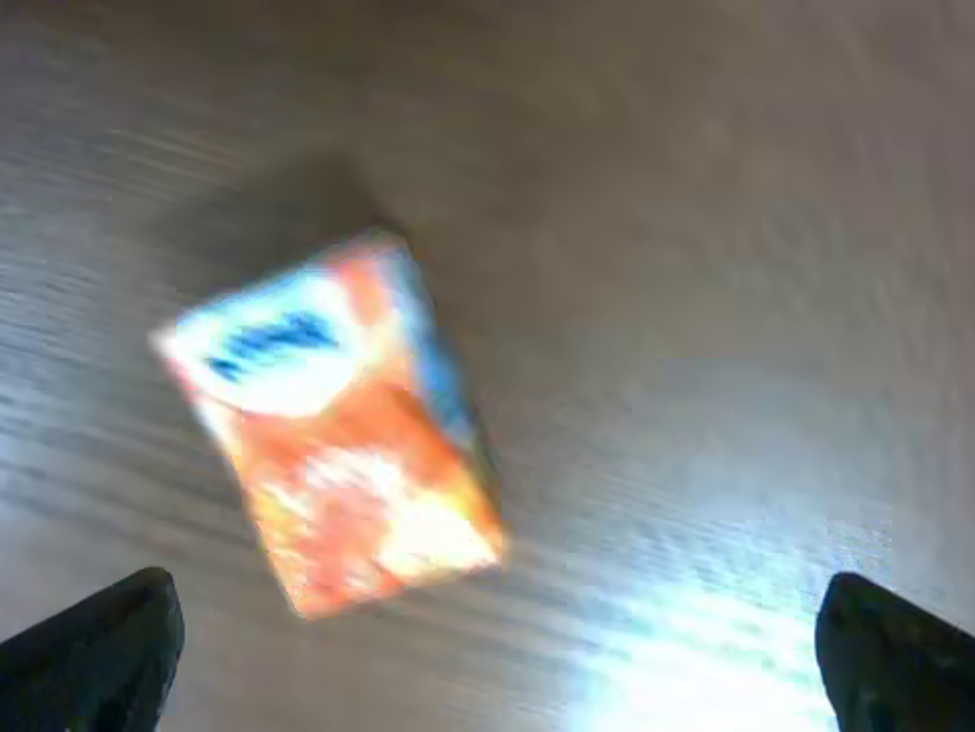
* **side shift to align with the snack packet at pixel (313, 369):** 4 centimeters left.
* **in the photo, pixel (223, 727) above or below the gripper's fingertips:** Below.
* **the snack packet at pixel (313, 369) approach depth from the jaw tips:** 5 centimeters.
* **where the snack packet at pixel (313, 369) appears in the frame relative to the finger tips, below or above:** Above.
